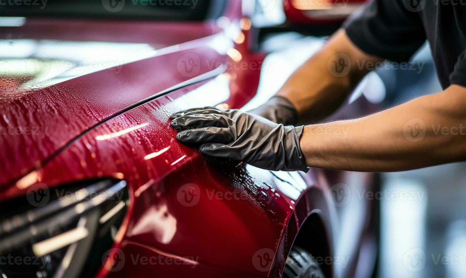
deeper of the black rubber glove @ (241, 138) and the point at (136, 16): the point at (136, 16)
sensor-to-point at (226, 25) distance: 1.274 metres
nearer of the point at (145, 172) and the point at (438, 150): the point at (145, 172)
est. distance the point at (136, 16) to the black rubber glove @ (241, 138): 0.543 metres
